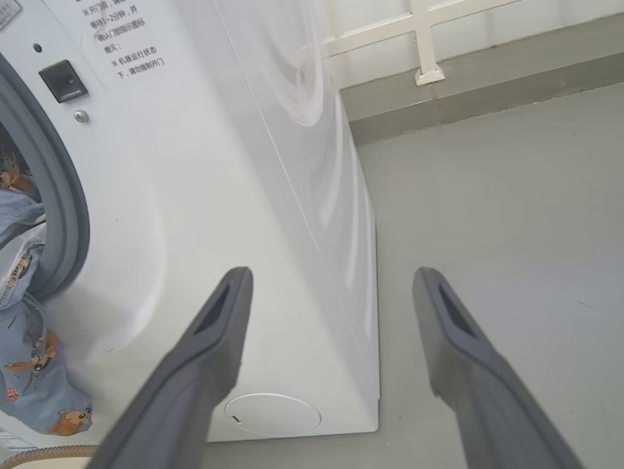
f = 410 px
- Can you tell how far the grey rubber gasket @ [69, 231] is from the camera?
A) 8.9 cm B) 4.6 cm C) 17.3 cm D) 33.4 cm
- D
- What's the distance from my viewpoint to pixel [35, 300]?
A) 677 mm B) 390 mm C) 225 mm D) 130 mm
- B
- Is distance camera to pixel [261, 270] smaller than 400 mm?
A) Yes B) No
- A
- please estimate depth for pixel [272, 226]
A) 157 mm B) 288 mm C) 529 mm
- B
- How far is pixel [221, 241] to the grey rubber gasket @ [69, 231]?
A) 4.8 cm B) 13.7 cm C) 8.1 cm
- B
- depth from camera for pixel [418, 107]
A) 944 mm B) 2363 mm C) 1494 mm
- A
